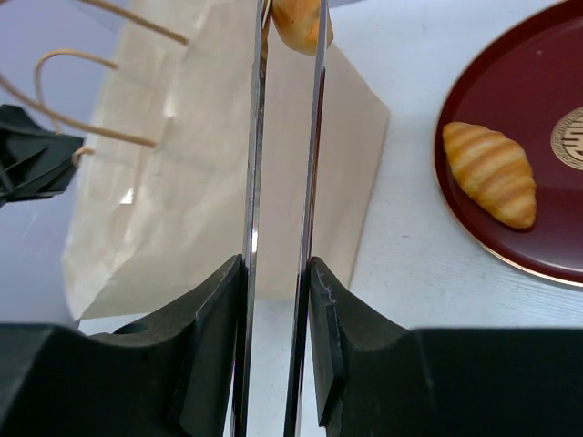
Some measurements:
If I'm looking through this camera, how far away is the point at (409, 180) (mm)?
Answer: approx. 451 millimetres
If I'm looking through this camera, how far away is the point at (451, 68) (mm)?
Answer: approx. 452 millimetres
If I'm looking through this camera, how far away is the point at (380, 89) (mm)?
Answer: approx. 504 millimetres
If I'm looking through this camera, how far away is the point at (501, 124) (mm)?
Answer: approx. 399 millimetres
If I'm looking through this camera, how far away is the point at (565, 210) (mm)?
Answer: approx. 348 millimetres
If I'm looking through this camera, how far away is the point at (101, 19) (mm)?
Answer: approx. 793 millimetres
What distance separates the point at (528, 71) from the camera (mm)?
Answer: approx. 399 millimetres
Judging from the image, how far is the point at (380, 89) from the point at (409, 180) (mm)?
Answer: approx. 147 millimetres
